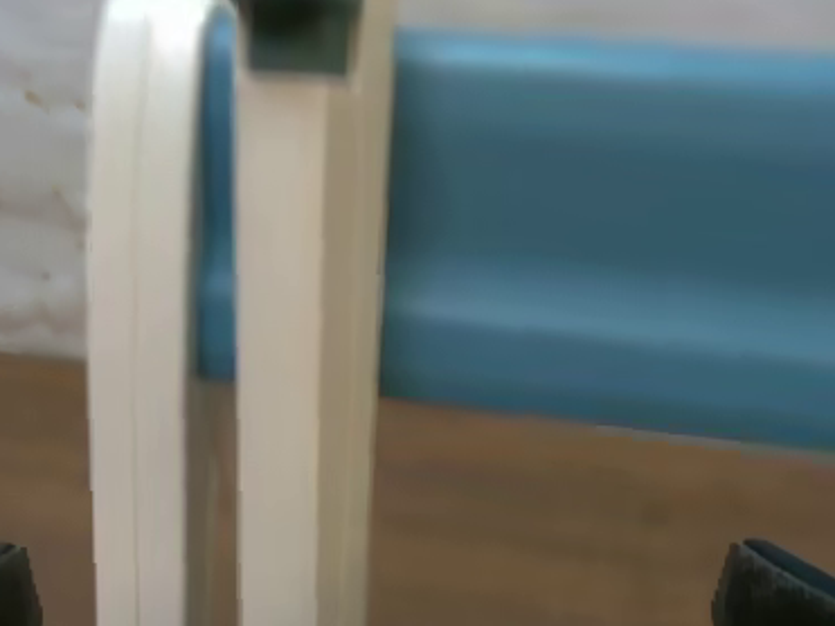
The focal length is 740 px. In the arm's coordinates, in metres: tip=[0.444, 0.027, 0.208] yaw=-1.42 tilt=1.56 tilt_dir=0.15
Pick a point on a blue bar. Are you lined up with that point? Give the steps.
Blue bar: pixel (737, 244)
Where the gripper would land, going straight down: below the image
Gap right in the image ≈ 0.061 m
Gap up in the image ≈ 0.049 m
Image right, in the arm's axes = (cos(yaw), sin(yaw)) = (cos(-1.42), sin(-1.42)) = (0.150, -0.989)
Image up, in the arm's axes = (-sin(yaw), cos(yaw)) = (0.989, 0.150)
Move = gap right * image right + gap up * image up = 0.061 * (0.150, -0.989) + 0.049 * (0.989, 0.150) = (0.058, -0.053) m
Target = tip + move = (0.444, 0.027) + (0.058, -0.053) = (0.502, -0.026) m
Distance to move = sqrt(0.058^2 + (-0.053)^2) = 0.079 m
Lined up (within 0.02 m)? 0.079 >= 0.02, so no
